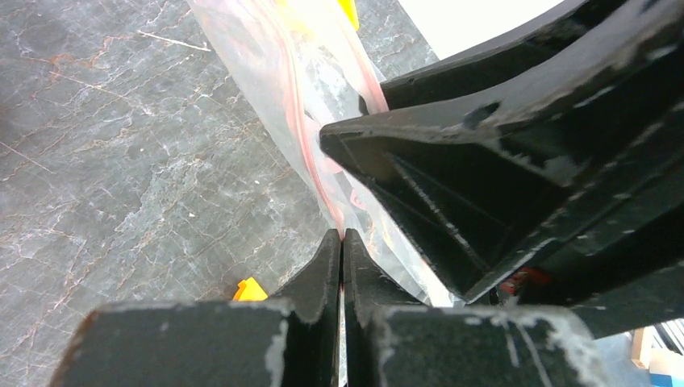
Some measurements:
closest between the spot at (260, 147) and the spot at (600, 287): The spot at (600, 287)
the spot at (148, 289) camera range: 29.1 cm
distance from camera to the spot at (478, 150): 7.5 cm
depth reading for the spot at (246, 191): 35.6 cm
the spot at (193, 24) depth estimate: 38.1 cm
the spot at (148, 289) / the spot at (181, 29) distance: 27.0 cm
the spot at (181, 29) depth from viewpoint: 37.2 cm
